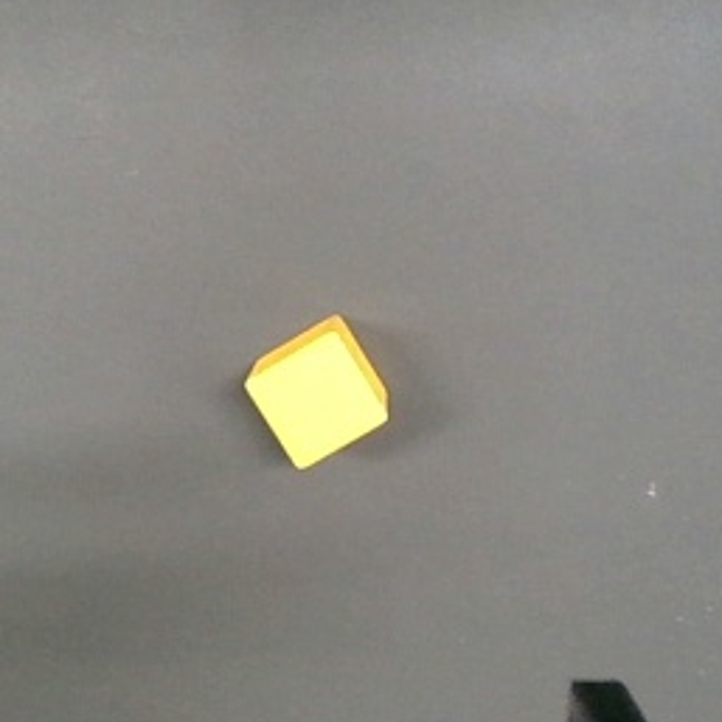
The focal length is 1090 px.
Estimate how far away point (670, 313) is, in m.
0.544
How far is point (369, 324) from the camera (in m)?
0.555
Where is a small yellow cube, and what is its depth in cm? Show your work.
Position in the image: (321, 394)
Endpoints: (270, 423), (368, 362)
Apparent size = √((368 − 270)² + (423 − 362)²) = 115 px
Actual size ≈ 5.5 cm
Depth = focal length × actual size ÷ apparent size = 1090 × 5.5 ÷ 115 = 52.1 cm
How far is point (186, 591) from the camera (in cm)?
58.6
